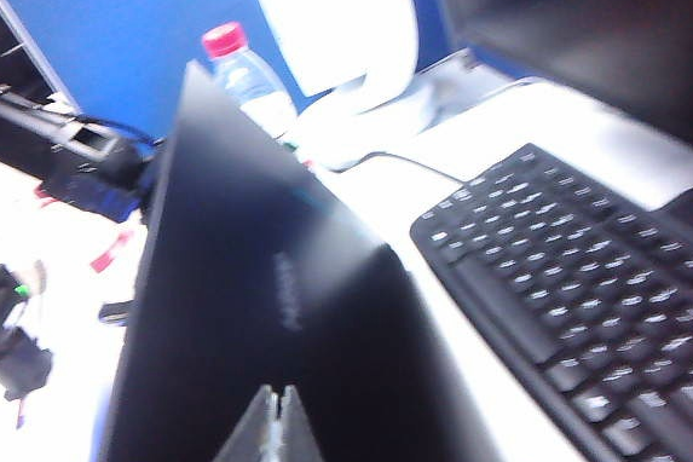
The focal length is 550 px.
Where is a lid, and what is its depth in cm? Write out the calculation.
Location: (226, 38)
Edges: (204, 48), (243, 31)
Span in pixels = sqrt((243 - 204)^2 + (48 - 31)^2) = 43 px
Physical span ≈ 3.5 cm
Distance from the camera = focal length * physical span / span in pixels = 550 * 3.5 / 43 = 44.8 cm
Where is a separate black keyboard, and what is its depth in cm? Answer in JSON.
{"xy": [583, 286], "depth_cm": 36.3}
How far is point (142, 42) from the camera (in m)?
0.77
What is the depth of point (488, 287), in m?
0.40
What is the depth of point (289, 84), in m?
0.82
